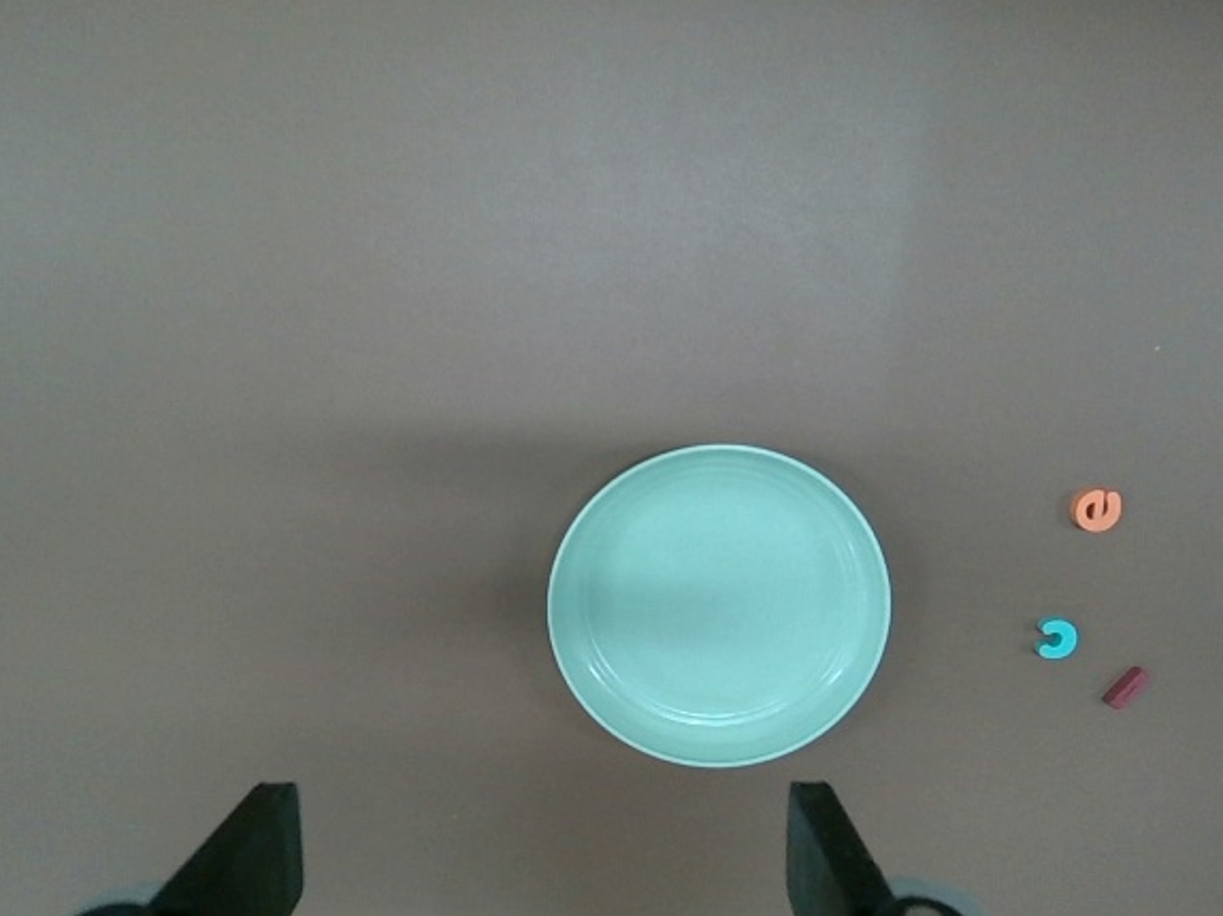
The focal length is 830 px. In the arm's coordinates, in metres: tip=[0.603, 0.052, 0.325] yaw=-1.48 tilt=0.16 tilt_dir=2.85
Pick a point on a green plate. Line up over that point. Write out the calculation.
Green plate: at (719, 603)
Where the gripper would land: (614, 462)
Offset right in the image: about 0.061 m
Offset up in the image: about -0.087 m
Image right, in the arm's axes = (cos(yaw), sin(yaw)) = (cos(-1.48), sin(-1.48)) = (0.091, -0.996)
Image up, in the arm's axes = (-sin(yaw), cos(yaw)) = (0.996, 0.091)
Move = offset right * image right + offset up * image up = 0.061 * (0.091, -0.996) + (-0.087) * (0.996, 0.091) = (-0.081, -0.069) m
Target = tip + move = (0.603, 0.052) + (-0.081, -0.069) = (0.522, -0.017) m
Distance to move = sqrt((-0.081)^2 + (-0.069)^2) = 0.106 m
Lined up before moving (within 0.02 m)? 0.106 >= 0.02, so no
